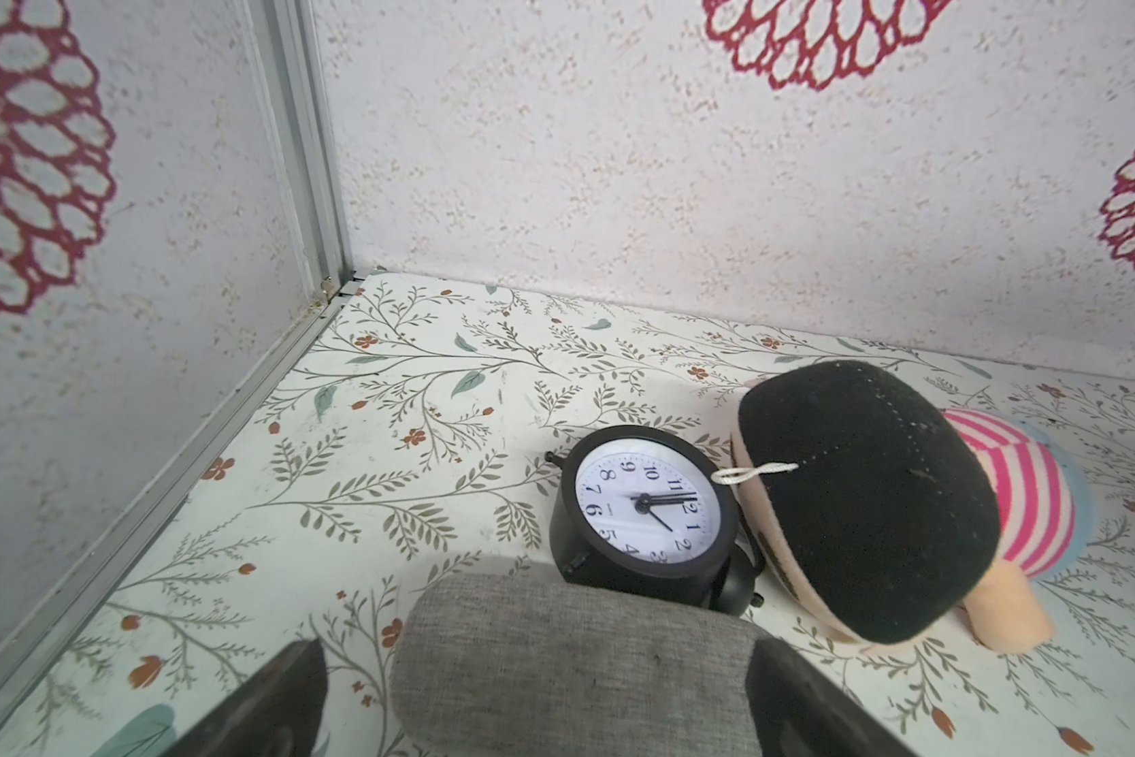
- If the image were rotated a full 360 degrees, which side would the doll be on, right or left?
- Right
- Which way should the doll slide to reach the nearer side edge of the photo, left or right?
- Right
